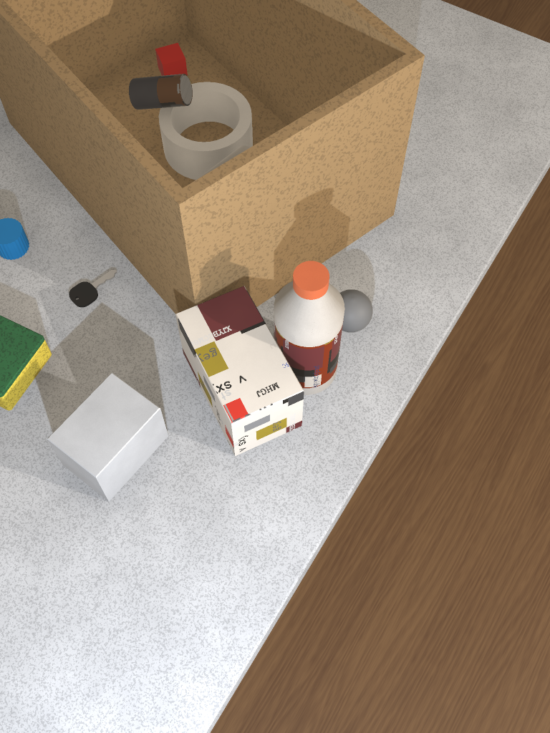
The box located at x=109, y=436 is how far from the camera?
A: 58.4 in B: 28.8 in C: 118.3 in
B: 28.8 in
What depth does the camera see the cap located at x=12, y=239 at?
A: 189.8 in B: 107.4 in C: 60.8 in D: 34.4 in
D: 34.4 in
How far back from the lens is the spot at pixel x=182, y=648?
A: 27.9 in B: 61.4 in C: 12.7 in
A: 27.9 in
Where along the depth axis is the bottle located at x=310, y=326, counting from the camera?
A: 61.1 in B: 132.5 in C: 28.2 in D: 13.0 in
C: 28.2 in
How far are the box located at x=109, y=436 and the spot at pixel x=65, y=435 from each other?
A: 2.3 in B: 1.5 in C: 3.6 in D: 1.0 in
B: 1.5 in
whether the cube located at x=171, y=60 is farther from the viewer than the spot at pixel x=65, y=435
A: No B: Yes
B: Yes
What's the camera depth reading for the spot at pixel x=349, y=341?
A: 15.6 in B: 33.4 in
B: 33.4 in
